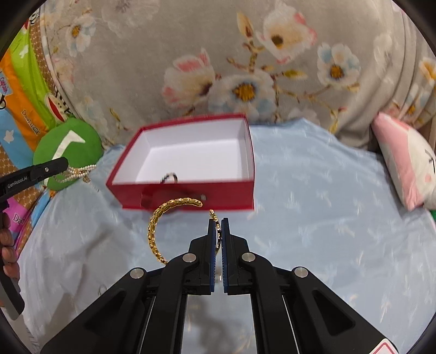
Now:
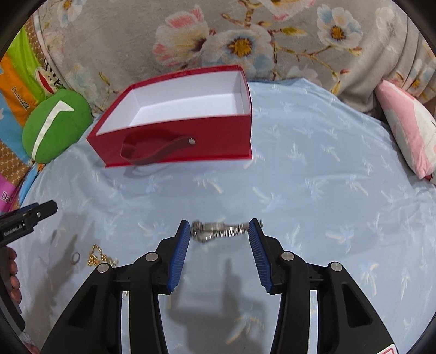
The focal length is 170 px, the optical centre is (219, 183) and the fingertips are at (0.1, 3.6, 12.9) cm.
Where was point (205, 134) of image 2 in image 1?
[215, 193]
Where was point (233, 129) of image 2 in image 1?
[238, 190]
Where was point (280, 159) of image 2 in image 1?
[278, 208]
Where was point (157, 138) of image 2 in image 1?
[172, 191]
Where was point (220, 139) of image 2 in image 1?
[227, 196]
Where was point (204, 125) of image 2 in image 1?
[214, 187]
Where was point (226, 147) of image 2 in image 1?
[232, 201]
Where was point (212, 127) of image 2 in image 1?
[220, 188]
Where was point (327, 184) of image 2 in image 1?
[318, 230]
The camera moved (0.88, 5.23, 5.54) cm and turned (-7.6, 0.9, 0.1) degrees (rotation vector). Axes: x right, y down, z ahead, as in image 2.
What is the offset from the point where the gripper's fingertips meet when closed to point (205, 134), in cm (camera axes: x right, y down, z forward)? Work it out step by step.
Match in image 1: (215, 193)
Lens distortion: small
Without the rotation = (215, 193) rotated by (7.6, -0.9, -0.1) degrees = (212, 170)
Shift in y = 170 - 134 = 36 px
Pixels from centre = 170 - 183 = -13 px
Depth = (focal length × move down - pixels from centre × move ahead) / shift = (170 × 5.23 - (-13) × 5.54) / 36 = (889.1 - (-72.02)) / 36 = 961.12 / 36 = 26.7 cm
Right of the camera ≈ -2.2 cm
Down from the camera ≈ -7.9 cm
Offset = (right, down, depth) - fingertips = (-2.2, -7.9, 26.7) - (0.1, 3.6, 12.9) = (-2.3, -11.5, 13.8) cm
Between the fingers? no
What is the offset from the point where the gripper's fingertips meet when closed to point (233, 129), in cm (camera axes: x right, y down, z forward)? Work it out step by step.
Match in image 1: (238, 190)
Lens distortion: small
Without the rotation = (238, 190) rotated by (7.6, -0.9, -0.1) degrees = (235, 167)
Shift in y = 167 - 129 = 38 px
Pixels from centre = 167 - 183 = -16 px
Depth = (focal length × move down - pixels from centre × move ahead) / shift = (170 × 5.23 - (-16) × 5.54) / 38 = (889.1 - (-88.64)) / 38 = 977.74 / 38 = 25.7 cm
Right of the camera ≈ 2.2 cm
Down from the camera ≈ -8.4 cm
Offset = (right, down, depth) - fingertips = (2.2, -8.4, 25.7) - (0.1, 3.6, 12.9) = (2.1, -12.0, 12.8) cm
Between the fingers? no
